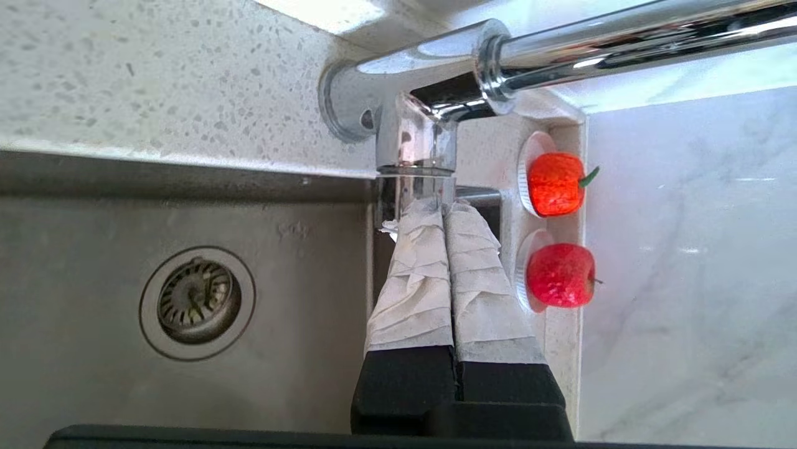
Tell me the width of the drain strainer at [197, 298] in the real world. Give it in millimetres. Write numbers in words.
One hundred ten millimetres.
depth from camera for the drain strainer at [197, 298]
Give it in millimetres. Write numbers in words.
Four hundred six millimetres.
